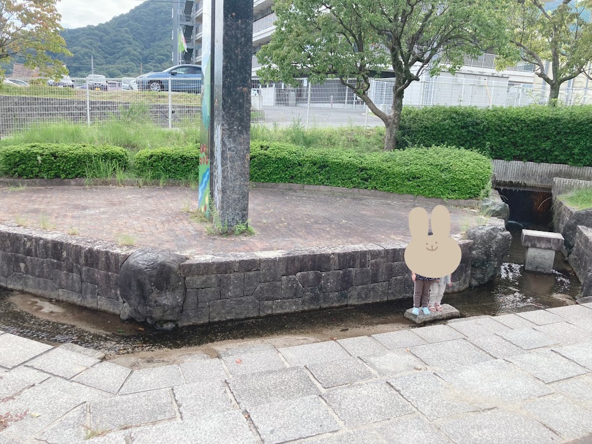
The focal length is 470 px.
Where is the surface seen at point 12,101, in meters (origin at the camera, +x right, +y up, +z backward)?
(-7.86, 3.35, -13.00)

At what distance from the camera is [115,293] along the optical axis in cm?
577

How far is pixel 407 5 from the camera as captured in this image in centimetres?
1016

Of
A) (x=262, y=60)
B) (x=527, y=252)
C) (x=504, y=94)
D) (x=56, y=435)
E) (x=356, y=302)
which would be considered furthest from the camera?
(x=504, y=94)

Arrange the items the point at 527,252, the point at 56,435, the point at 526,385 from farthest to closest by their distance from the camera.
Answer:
1. the point at 527,252
2. the point at 526,385
3. the point at 56,435

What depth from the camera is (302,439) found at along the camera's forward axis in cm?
293

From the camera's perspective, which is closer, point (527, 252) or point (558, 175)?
point (527, 252)

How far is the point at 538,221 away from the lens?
1192cm

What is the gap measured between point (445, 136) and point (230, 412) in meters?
11.4

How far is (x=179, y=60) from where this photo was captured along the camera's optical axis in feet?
159

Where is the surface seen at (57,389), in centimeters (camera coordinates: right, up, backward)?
(-183, -128, -359)

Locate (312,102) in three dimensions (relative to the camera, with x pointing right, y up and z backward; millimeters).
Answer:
(520, 3769, -14789)

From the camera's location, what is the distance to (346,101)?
15.5 metres

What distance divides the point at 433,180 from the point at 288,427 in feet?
25.6

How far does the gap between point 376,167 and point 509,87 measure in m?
15.1

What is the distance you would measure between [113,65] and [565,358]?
59.7 m

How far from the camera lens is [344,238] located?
7145 mm

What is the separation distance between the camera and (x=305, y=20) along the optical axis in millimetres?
10938

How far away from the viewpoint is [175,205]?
343 inches

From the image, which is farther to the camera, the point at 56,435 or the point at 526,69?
the point at 526,69

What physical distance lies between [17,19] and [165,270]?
43.6 ft

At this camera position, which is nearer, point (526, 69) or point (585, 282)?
point (585, 282)

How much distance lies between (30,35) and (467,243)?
14531 mm
